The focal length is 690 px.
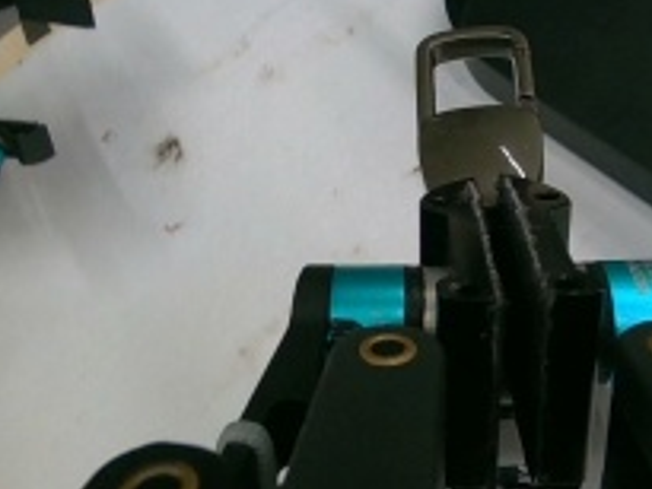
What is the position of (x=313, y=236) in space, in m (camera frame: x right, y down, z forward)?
(-0.005, -0.004, 0.340)

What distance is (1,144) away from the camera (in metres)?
0.33

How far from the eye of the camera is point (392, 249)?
1.042ft

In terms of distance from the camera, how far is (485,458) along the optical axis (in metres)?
0.08

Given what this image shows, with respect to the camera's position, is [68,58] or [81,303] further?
[68,58]

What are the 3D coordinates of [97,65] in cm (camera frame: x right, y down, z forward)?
(-15.1, -12.1, 48.0)

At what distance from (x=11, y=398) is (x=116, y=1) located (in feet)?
0.94

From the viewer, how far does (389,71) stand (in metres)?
0.37

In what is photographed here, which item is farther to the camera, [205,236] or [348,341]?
[205,236]

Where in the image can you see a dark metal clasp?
(475, 125)

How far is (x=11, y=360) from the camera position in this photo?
381mm

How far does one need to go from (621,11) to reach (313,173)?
0.18m

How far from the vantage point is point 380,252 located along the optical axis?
1.050 ft

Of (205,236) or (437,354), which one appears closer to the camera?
(437,354)

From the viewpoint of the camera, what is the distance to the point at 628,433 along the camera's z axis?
0.07 meters

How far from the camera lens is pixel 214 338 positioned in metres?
0.34
